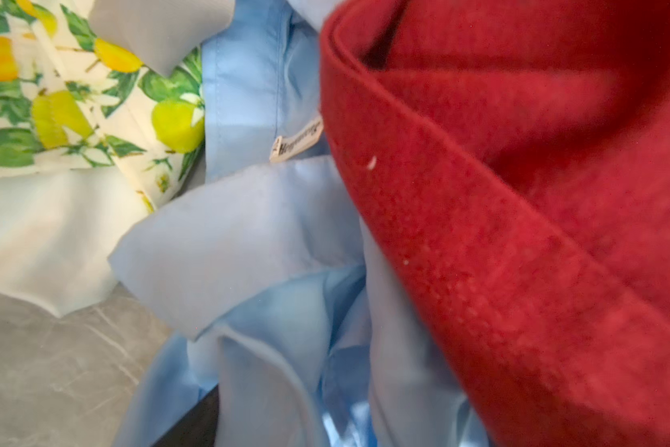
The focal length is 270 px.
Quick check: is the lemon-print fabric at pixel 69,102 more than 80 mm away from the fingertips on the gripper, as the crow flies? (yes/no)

Yes.

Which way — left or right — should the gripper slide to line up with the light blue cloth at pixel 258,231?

Left.

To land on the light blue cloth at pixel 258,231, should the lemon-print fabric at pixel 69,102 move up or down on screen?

Down.

